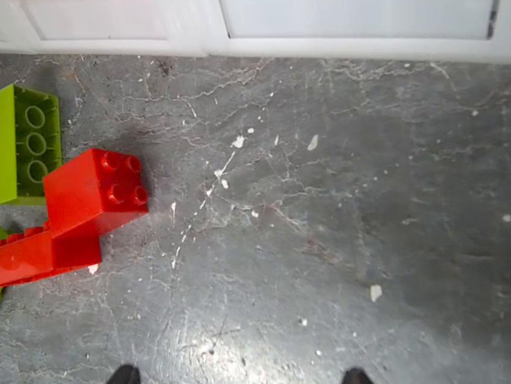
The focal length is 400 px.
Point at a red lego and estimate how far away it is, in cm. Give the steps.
Position in the image: (95, 193)
Edge pixels: (46, 203), (141, 181)
Size in the image = √((141 − 46)² + (203 − 181)²) = 98 px
Actual size ≈ 4.8 cm
Distance from the camera = focal length × actual size ÷ size in the image = 400 × 4.8 ÷ 98 = 19.6 cm
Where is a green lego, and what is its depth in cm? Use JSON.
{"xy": [27, 125], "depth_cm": 23.9}
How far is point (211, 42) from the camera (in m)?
0.17
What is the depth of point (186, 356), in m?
0.20
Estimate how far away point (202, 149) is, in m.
0.20
